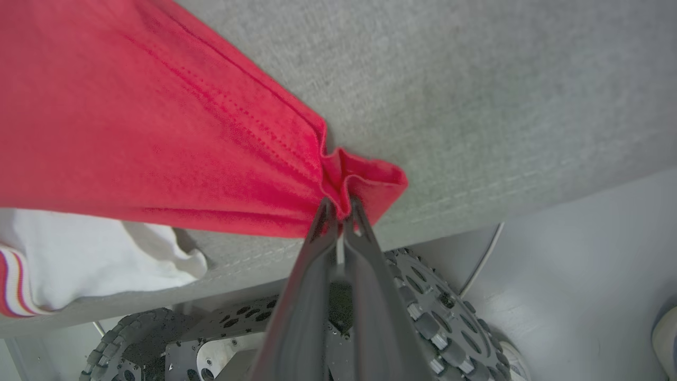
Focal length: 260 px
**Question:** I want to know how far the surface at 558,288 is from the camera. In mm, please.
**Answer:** It's 367 mm away.

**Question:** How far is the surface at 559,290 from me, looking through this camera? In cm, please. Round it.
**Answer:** Roughly 37 cm.

